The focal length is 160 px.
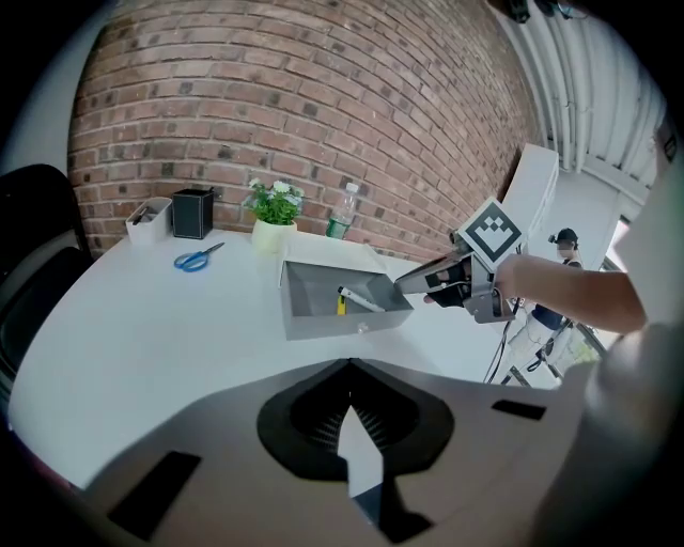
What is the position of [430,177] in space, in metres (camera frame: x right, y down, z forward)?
(0.380, -0.436, 0.603)

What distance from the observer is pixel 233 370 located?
158 millimetres

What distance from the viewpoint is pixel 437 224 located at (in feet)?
2.60

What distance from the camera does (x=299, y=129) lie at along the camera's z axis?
35.9 centimetres

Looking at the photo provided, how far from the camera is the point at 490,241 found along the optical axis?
147mm

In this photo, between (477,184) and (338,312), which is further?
(477,184)

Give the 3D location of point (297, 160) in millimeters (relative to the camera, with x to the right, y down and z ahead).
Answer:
(-139, -345, 412)

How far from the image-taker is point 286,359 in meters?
0.20

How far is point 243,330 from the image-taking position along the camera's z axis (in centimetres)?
20.9

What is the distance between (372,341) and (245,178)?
0.54 meters

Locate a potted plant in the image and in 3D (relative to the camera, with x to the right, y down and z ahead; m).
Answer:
(275, 215), at (-0.178, -0.157, 0.383)

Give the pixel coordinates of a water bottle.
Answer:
(340, 213)

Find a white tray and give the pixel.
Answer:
[146,215]

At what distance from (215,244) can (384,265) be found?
44.5 centimetres

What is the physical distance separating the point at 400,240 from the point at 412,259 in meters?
0.18

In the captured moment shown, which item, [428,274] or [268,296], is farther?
[268,296]

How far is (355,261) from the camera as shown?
0.37m

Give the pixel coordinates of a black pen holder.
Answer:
(192,213)

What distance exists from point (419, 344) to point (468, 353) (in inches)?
6.71

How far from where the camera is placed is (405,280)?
0.24 m

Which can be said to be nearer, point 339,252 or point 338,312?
point 338,312

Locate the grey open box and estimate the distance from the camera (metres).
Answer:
(320, 285), 0.351 metres
